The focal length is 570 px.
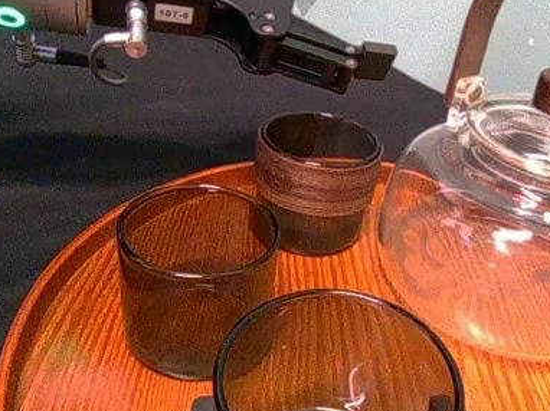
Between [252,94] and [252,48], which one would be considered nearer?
[252,48]

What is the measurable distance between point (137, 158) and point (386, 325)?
29.0 centimetres

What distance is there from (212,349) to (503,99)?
7.40 inches

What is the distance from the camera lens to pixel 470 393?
251mm

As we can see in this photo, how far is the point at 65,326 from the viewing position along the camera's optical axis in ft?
0.885

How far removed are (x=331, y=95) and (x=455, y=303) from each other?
1.103 feet

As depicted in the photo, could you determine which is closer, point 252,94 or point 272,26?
point 272,26

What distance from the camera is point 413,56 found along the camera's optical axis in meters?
0.637

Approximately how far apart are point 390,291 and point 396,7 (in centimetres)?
43.7

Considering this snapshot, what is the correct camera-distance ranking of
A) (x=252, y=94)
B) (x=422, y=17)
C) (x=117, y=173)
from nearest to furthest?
(x=117, y=173), (x=252, y=94), (x=422, y=17)

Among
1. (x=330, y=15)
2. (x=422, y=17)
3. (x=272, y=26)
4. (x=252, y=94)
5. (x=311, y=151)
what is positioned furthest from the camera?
(x=330, y=15)

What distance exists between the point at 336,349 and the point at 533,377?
132 mm

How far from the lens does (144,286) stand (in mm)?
229

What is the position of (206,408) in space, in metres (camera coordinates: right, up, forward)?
(-0.020, -0.061, 0.167)

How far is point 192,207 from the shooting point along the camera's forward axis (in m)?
0.274

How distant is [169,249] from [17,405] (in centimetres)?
9.3

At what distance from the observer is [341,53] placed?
29.3 centimetres

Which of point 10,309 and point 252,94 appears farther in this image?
point 252,94

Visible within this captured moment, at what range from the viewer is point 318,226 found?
1.045 ft

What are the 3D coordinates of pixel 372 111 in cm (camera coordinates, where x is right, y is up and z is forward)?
(9.3, 8.9, 54.1)

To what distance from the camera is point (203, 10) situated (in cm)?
29.8

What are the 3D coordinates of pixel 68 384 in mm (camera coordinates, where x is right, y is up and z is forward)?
(-88, -77, 241)

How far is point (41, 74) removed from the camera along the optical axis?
550mm
